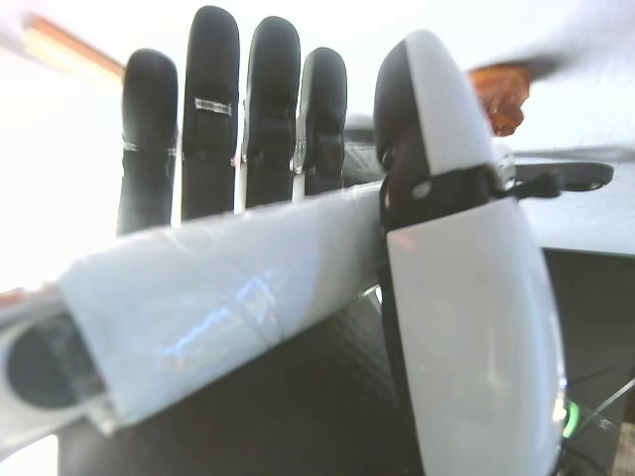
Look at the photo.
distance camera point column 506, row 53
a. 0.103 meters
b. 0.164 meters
b.

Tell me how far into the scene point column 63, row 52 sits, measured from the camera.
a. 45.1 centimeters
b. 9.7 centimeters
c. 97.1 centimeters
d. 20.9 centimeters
d.

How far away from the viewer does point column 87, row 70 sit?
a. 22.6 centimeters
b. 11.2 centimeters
a.

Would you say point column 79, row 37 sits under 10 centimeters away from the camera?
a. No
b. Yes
a.

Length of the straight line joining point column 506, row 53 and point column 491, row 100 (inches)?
1.0 inches.

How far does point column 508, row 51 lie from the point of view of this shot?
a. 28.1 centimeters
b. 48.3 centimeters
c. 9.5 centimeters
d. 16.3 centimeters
d.

